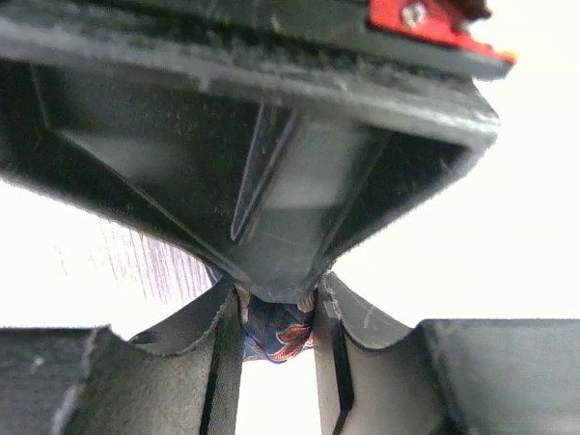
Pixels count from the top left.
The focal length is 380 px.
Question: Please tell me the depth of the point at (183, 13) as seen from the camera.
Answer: 1.4 inches

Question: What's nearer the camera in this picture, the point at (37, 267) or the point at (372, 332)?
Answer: the point at (372, 332)

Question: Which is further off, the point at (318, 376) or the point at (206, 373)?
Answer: the point at (318, 376)

